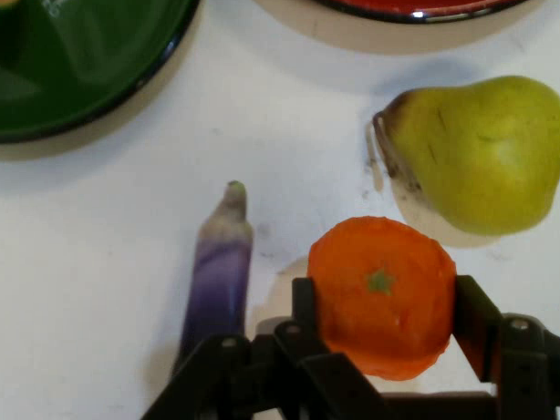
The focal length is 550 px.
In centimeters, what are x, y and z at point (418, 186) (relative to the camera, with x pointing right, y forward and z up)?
(7.5, 29.9, 1.3)

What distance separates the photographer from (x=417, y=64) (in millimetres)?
315

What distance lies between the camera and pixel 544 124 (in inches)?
9.51

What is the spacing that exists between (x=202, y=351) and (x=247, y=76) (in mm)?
219

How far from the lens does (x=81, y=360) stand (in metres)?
0.304

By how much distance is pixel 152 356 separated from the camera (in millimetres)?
303

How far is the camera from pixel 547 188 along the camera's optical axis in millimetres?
246

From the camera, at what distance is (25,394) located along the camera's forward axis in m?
0.303

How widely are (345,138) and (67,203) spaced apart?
0.161m

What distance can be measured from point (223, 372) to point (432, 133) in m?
0.178

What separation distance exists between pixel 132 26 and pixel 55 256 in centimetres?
13.8

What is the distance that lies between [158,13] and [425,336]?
9.53 inches

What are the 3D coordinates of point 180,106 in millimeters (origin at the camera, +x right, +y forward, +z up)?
(-57, 318, 60)

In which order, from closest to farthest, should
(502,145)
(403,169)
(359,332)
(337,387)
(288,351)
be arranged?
(337,387) → (288,351) → (359,332) → (502,145) → (403,169)

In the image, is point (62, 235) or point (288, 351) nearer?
point (288, 351)

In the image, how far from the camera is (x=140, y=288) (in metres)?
0.307

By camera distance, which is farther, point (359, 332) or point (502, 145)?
point (502, 145)

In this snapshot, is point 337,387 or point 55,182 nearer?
point 337,387

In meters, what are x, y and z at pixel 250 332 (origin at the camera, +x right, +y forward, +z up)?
(-0.016, 0.302, -0.067)

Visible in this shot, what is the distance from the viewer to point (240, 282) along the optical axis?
0.300 metres

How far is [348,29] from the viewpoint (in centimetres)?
31.9

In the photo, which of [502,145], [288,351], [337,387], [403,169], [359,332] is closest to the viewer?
[337,387]

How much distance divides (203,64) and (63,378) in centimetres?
19.2
